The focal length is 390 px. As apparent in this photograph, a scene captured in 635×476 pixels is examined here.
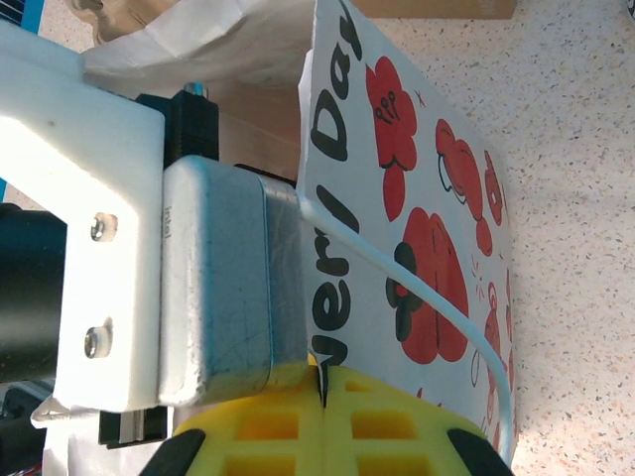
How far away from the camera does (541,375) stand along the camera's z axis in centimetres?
28.5

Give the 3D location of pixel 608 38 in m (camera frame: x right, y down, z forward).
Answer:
(0.219, -0.154, 0.291)

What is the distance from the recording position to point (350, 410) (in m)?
0.069

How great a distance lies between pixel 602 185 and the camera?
0.925 ft

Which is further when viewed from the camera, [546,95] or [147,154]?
[546,95]

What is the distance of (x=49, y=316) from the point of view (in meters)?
0.112

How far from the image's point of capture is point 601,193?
0.924ft

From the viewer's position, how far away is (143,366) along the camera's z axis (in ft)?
0.201

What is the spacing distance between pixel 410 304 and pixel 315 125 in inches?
2.63

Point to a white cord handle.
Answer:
[397, 269]

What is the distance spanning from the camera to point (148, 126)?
69 mm

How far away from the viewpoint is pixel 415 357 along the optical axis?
12.8 cm

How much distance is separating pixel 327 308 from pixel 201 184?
0.045m

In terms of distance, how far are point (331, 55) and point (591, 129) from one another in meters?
0.273

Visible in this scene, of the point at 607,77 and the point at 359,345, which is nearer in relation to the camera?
the point at 359,345

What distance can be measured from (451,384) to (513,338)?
178mm

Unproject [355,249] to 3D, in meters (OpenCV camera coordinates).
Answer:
(0.009, 0.002, 0.100)

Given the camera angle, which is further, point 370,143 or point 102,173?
point 370,143
